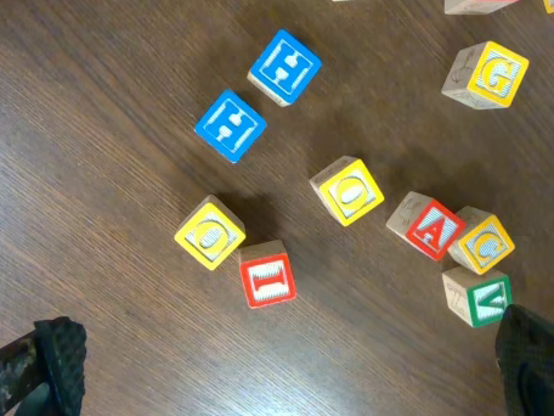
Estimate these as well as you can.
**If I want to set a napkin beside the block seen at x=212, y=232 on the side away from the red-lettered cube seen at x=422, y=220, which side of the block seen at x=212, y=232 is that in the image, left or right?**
left

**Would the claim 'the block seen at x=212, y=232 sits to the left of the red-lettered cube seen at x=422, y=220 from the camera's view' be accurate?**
yes

